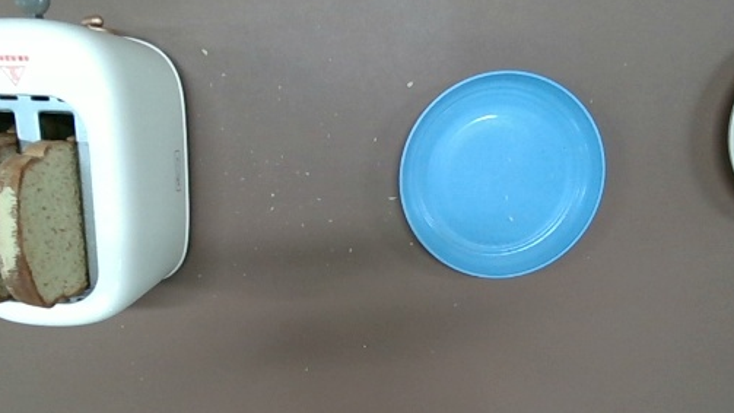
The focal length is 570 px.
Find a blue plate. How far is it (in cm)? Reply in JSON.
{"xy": [502, 161], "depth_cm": 55.6}
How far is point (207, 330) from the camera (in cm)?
60.4
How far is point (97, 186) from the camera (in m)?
0.401
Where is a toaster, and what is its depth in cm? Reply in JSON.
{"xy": [43, 78], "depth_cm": 38.2}
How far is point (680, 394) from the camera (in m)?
0.631
